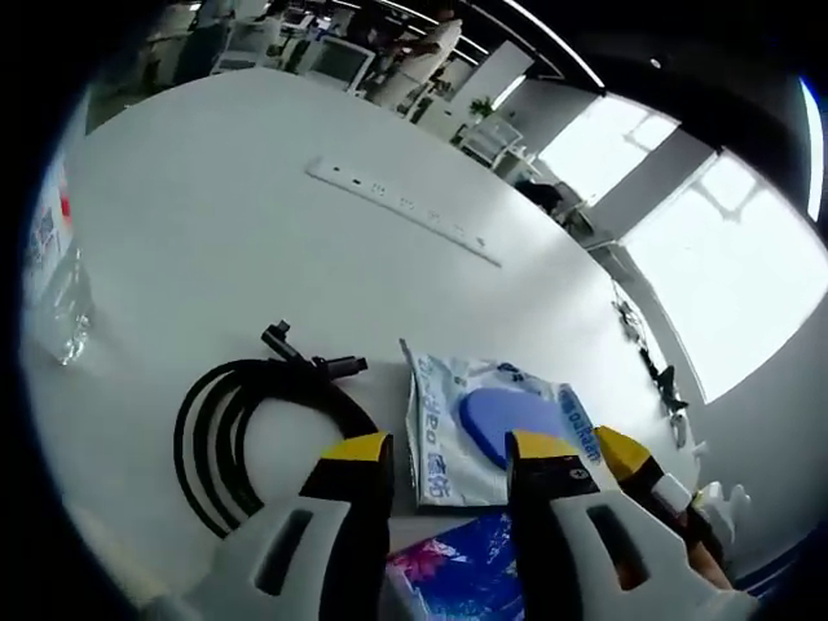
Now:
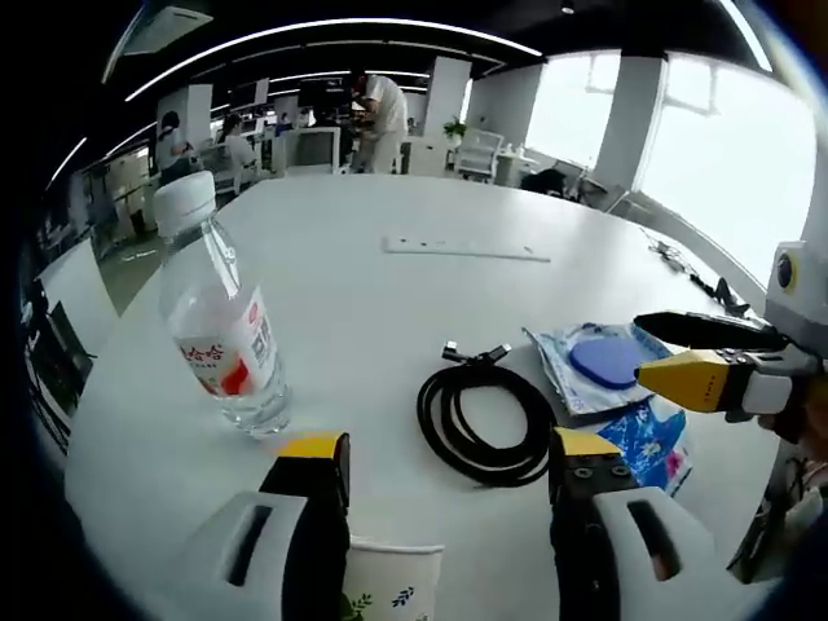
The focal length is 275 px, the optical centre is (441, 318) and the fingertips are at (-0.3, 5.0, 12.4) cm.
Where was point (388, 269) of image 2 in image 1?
[298, 196]
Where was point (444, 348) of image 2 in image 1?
[269, 327]
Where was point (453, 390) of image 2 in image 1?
[252, 393]
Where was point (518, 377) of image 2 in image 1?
[360, 411]
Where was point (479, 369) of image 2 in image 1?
[301, 377]
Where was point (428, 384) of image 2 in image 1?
[221, 373]
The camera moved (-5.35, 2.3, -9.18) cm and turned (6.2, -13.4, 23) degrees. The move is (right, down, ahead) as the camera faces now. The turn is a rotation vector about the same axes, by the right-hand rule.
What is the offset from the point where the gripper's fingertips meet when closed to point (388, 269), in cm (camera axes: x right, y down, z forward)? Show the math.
Same point in image 1: (298, 196)
Lens distortion: too large to triangulate
Depth by eye: about 35.7 cm
Right of the camera: about -7.0 cm
Down from the camera: about -6.5 cm
Offset = (right, down, depth) - fingertips = (-7.0, -6.5, 35.7) - (-0.3, 5.0, 12.4) = (-6.7, -11.5, 23.3) cm
Between the fingers? no
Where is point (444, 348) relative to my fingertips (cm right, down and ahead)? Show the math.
Same point in image 1: (269, 327)
Lens distortion: too large to triangulate
Depth by eye: about 24.1 cm
Right of the camera = (x - centre x) * depth / focal length = (444 - 441) * 24.1 / 275 = 0.3 cm
Down from the camera = (y - centre y) * depth / focal length = (348 - 318) * 24.1 / 275 = 2.6 cm
Offset = (right, down, depth) - fingertips = (0.3, 2.6, 24.1) - (-0.3, 5.0, 12.4) = (0.6, -2.4, 11.7) cm
Between the fingers? no
